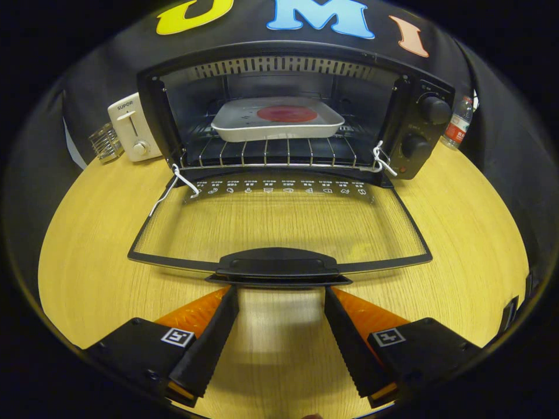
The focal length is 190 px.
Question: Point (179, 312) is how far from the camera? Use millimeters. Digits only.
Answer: 88

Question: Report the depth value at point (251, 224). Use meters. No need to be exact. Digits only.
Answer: 0.19

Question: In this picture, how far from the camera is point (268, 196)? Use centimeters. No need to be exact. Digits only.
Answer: 22

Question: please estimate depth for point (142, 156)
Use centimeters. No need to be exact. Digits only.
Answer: 27

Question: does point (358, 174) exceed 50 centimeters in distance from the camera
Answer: no

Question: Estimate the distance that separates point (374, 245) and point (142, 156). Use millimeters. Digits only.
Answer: 405

